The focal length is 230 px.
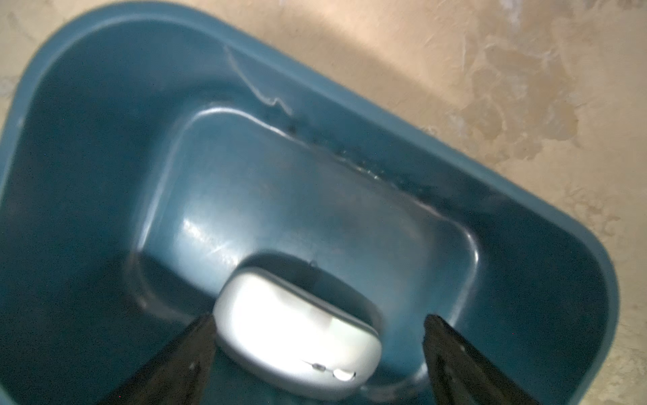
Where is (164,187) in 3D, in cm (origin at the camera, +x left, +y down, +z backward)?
(9.5, -0.8, -14.0)

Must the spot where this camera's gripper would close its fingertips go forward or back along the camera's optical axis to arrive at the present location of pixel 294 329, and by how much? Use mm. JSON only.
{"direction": "forward", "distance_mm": 35}

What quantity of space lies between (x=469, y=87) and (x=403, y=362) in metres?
0.19

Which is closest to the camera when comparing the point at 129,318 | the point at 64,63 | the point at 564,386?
the point at 64,63

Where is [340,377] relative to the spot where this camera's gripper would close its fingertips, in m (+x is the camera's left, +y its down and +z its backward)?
(-0.012, 0.048, -0.041)

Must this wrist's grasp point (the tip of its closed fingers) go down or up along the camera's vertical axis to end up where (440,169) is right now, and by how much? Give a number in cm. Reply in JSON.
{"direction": "up", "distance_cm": 6.3}

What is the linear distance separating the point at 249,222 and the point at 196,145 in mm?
54

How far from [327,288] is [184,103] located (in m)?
0.14

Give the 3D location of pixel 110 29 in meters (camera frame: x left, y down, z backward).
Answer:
(0.072, -0.055, -0.078)

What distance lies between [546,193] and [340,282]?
6.16 inches

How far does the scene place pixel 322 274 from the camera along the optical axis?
0.16 metres

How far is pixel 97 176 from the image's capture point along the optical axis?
10.4 cm

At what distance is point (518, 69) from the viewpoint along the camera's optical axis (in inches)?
5.77

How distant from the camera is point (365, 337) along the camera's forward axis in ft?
0.45

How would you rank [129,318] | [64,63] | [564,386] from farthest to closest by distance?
[129,318] → [564,386] → [64,63]

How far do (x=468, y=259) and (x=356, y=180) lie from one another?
9.7cm

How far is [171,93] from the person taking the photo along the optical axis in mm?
119

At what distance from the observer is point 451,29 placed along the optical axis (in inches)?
5.57

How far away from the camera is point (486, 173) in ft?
0.28

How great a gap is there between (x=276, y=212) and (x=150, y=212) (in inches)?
3.02

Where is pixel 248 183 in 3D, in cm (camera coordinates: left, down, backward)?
(4.5, -1.0, -14.3)

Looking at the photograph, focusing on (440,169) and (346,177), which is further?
(346,177)

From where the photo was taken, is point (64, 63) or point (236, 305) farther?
point (236, 305)

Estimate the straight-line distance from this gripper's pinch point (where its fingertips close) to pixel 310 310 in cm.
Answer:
3.8

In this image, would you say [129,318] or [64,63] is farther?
[129,318]

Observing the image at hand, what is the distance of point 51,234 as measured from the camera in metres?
0.10

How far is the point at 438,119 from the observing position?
148 millimetres
